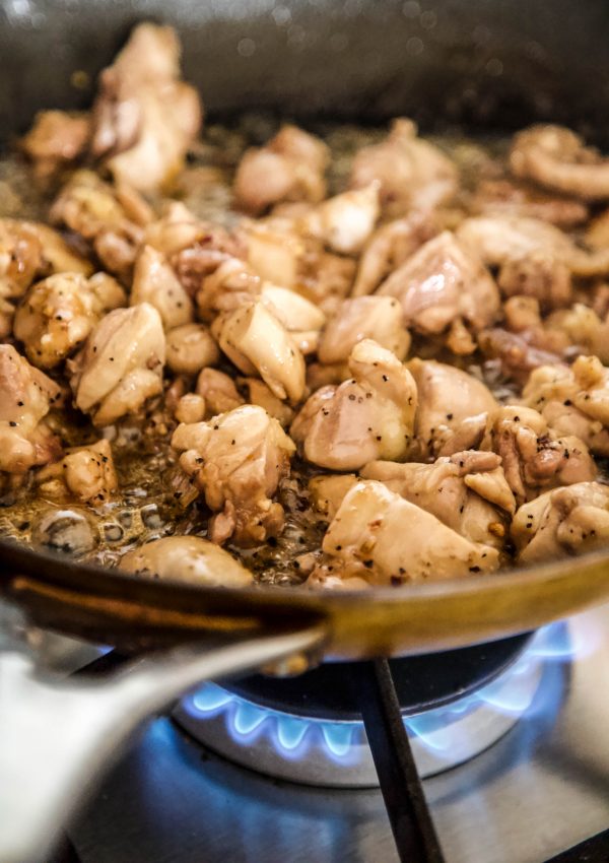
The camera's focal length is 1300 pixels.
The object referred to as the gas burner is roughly 0.10 m long.
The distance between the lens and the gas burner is 0.32 m.
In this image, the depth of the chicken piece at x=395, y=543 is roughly 0.31 m.
